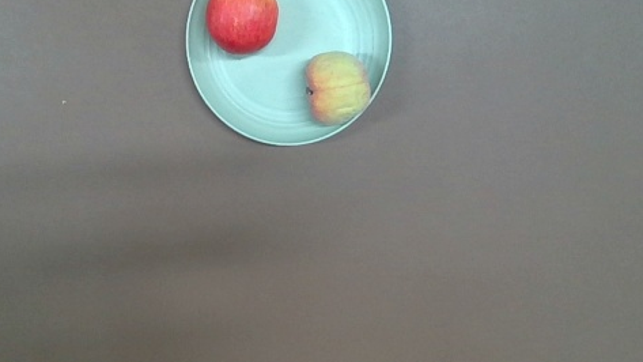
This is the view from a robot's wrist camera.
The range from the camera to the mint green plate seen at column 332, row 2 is 0.575 m.
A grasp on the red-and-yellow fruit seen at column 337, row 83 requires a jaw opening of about 0.062 m.
